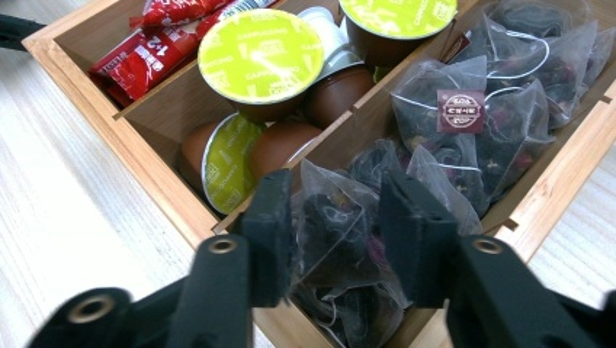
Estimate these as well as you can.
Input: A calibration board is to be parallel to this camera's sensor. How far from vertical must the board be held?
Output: approx. 65°
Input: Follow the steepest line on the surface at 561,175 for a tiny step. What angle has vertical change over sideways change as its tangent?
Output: approx. 1°
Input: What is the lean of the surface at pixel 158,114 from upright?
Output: approx. 3°
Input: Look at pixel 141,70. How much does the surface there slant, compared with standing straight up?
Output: approx. 68°
